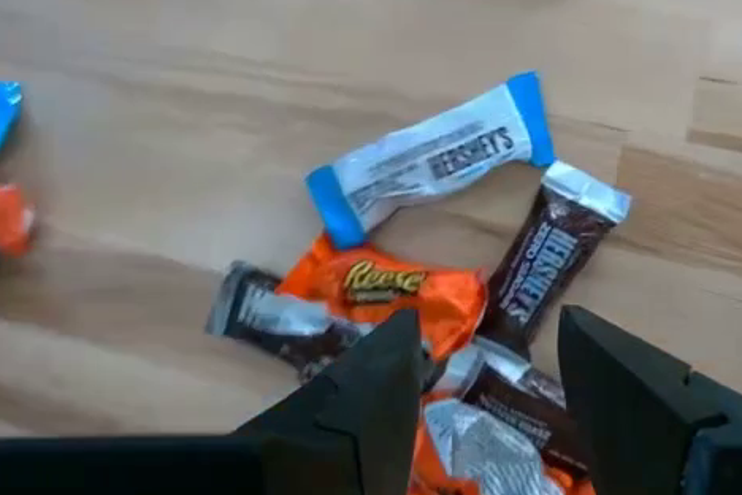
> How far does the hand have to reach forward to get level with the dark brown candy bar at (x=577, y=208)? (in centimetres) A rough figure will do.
About 9 centimetres.
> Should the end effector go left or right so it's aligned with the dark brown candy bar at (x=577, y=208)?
That's right.
